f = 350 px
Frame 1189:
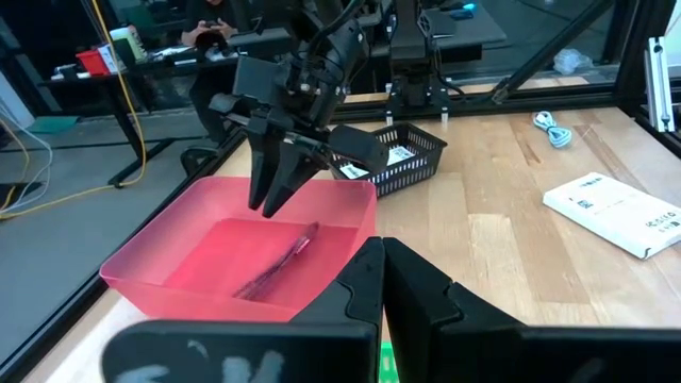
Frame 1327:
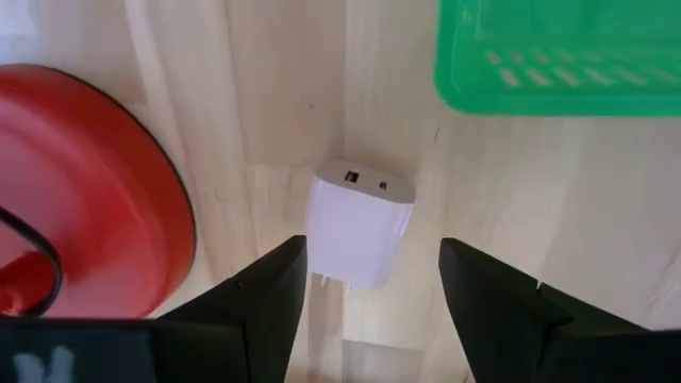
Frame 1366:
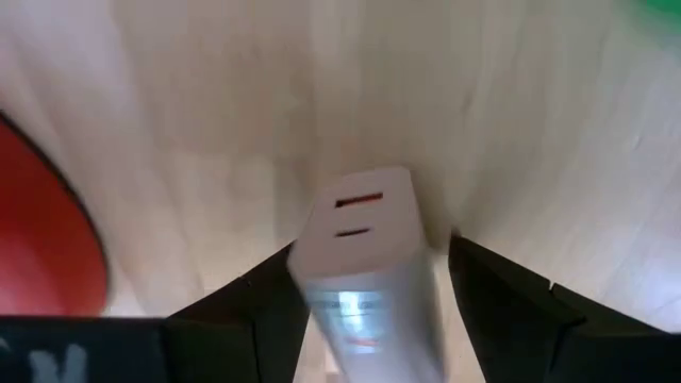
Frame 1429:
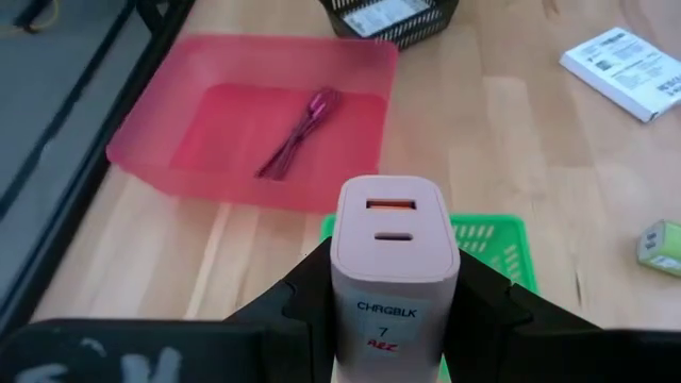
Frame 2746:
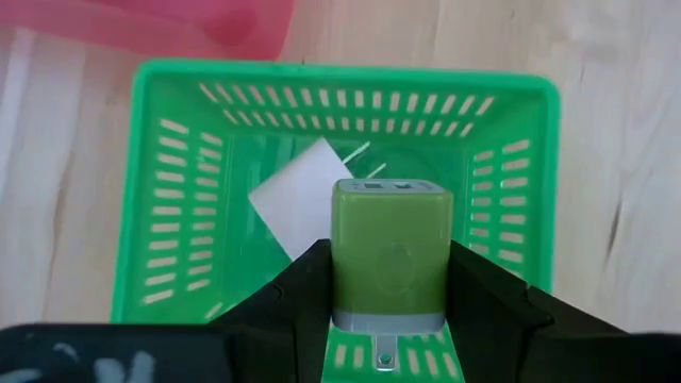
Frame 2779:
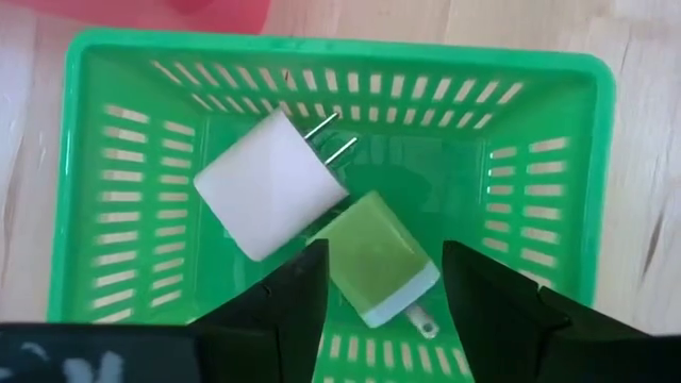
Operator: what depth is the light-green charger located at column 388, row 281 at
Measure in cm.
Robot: About 11.2 centimetres.
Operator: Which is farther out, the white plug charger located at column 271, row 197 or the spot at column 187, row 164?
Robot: The spot at column 187, row 164 sits farther back.
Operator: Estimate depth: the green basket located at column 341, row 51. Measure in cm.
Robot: 9.3 centimetres.
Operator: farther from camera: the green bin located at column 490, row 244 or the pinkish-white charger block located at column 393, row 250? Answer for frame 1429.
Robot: It's the green bin.
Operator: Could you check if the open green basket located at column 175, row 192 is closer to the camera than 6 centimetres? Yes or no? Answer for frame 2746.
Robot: No.
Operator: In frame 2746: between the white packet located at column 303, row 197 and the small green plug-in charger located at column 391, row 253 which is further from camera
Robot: The white packet, I'd say.
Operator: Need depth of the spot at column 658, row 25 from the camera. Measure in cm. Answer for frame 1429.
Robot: Close to 43.4 centimetres.
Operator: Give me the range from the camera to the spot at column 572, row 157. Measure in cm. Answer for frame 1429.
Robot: It's roughly 34.7 centimetres from the lens.
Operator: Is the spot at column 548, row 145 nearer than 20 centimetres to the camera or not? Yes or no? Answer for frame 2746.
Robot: Yes.
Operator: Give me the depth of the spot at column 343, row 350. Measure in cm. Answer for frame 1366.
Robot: Roughly 8.0 centimetres from the viewpoint.
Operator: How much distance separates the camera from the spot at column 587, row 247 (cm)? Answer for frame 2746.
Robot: Maybe 16.7 centimetres.
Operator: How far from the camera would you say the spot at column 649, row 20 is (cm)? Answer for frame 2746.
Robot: 17.2 centimetres or so.
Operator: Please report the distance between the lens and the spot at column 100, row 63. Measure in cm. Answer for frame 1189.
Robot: Maybe 204.3 centimetres.
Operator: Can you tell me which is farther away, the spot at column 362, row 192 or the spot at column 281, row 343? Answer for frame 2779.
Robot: The more distant is the spot at column 362, row 192.
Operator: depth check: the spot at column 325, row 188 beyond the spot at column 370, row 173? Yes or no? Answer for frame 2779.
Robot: No.
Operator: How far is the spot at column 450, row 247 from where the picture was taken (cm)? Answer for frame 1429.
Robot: Around 7.4 centimetres.
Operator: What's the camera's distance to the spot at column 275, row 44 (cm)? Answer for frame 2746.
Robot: Maybe 18.1 centimetres.
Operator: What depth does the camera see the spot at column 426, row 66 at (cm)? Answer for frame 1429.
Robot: Roughly 43.2 centimetres from the viewpoint.
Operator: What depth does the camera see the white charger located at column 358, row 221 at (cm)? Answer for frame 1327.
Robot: Close to 12.2 centimetres.
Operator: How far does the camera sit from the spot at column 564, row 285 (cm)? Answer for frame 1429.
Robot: The depth is 28.5 centimetres.
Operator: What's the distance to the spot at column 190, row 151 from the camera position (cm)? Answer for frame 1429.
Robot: 39.0 centimetres, roughly.
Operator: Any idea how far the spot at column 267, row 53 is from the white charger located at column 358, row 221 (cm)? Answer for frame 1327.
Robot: 7.4 centimetres
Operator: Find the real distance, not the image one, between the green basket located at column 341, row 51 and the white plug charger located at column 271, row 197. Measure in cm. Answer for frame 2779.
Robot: They're about 5.4 centimetres apart.
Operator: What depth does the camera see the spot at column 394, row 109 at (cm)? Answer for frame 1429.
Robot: Roughly 40.0 centimetres.
